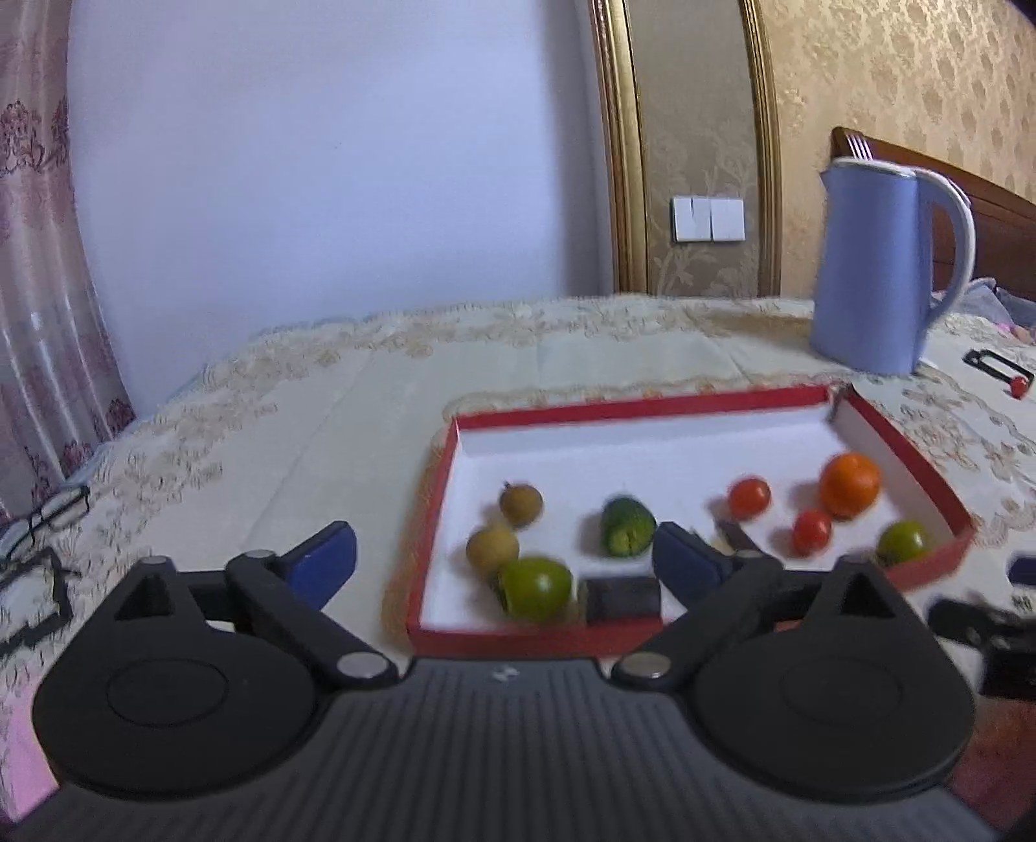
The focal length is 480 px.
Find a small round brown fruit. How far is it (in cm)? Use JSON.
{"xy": [519, 501], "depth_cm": 28.1}
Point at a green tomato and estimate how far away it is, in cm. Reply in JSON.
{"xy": [904, 539], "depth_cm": 18.7}
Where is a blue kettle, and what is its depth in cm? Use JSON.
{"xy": [875, 314], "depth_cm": 39.9}
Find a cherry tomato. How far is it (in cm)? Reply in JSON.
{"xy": [750, 495], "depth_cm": 25.7}
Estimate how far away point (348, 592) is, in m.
0.250
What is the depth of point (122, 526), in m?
0.304
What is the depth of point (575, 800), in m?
0.037
